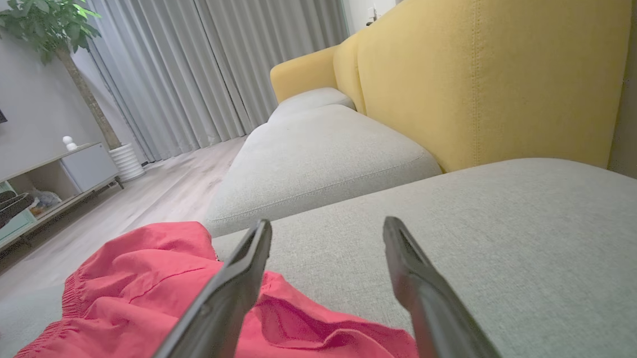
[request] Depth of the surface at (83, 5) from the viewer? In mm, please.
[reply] 2797
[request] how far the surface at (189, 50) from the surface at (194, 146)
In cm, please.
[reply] 113.5
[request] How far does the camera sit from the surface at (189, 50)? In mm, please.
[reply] 3364
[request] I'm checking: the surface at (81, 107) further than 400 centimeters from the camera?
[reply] No.
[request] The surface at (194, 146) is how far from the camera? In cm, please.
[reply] 373.8
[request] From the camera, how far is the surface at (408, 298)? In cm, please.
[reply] 7.7
